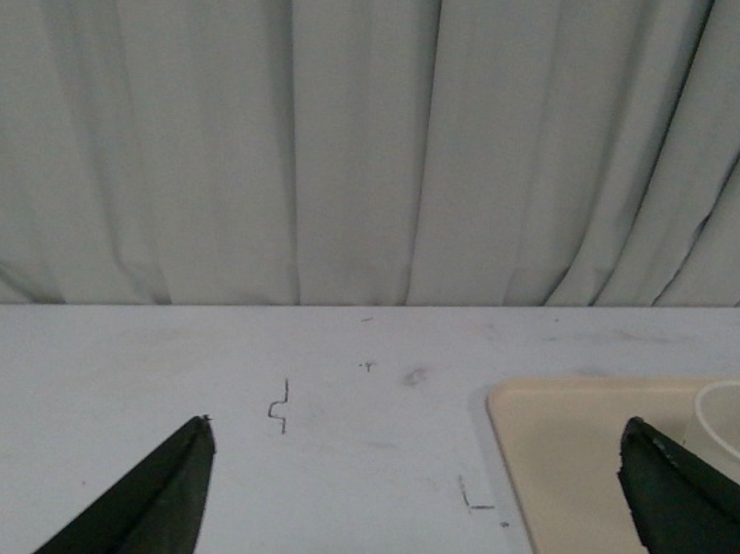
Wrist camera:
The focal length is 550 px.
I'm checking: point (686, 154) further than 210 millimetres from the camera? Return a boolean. True
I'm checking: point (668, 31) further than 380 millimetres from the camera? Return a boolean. True
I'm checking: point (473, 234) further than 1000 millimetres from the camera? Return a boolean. False
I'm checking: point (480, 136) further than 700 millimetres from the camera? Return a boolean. False
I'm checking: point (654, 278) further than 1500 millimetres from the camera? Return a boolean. False
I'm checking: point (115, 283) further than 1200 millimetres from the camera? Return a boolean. False
